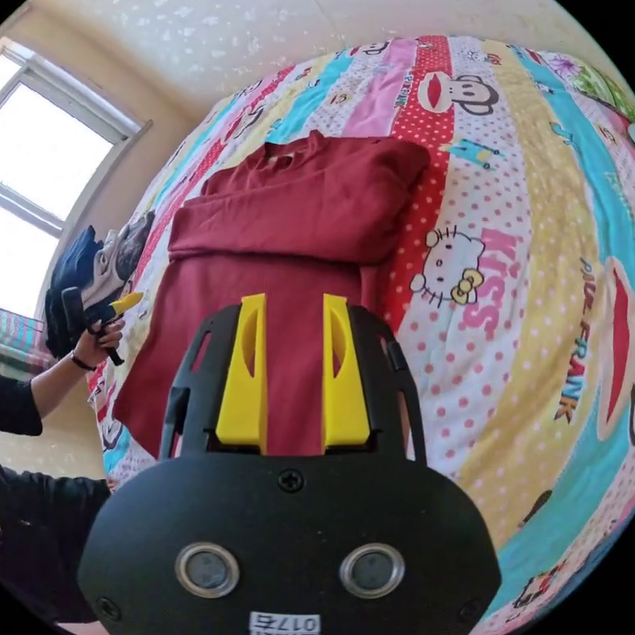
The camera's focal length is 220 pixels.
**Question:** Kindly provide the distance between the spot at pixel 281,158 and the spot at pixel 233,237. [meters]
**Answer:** About 0.184m, straight-line.

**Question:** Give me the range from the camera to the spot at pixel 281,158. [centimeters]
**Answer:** I'd estimate 34.9cm.

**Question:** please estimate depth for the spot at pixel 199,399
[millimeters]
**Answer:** Estimated at 65mm.

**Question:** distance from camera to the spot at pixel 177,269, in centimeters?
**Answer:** The spot at pixel 177,269 sits about 39.0cm away.

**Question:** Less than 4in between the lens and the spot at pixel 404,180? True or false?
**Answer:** False.

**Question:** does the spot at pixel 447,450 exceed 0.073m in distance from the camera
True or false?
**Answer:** True.

